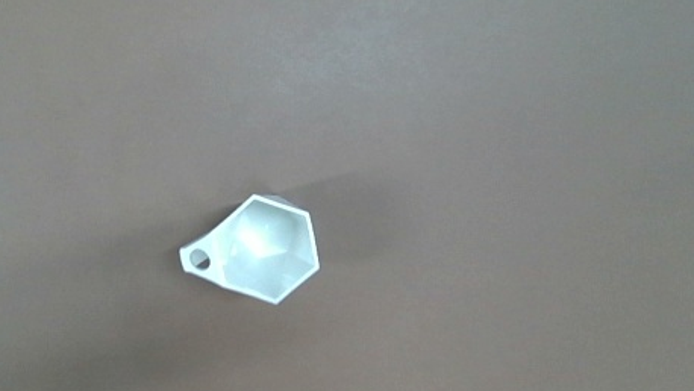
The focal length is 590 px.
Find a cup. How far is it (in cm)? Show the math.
Pixel: (261, 252)
Opposite edges: (218, 284), (310, 215)
Span in pixels = √((310 − 218)² + (284 − 215)²) = 115 px
True span ≈ 9.7 cm
Depth = focal length × true span / span in pixels = 590 × 9.7 / 115 = 49.8 cm
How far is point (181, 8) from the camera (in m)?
0.506
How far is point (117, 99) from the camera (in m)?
0.522
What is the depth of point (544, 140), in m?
0.533
